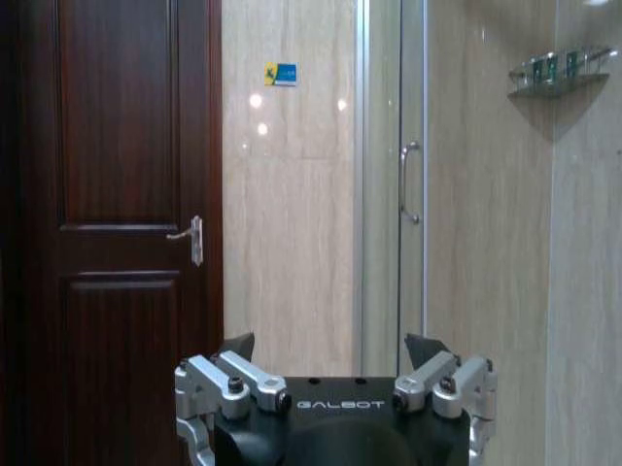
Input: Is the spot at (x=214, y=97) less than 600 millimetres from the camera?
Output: no
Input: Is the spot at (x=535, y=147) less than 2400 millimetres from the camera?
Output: yes
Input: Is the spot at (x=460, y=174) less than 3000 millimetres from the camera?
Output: yes
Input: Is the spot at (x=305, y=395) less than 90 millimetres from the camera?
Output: no
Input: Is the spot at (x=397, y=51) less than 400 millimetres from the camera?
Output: no
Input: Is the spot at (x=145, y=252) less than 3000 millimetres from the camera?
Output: yes
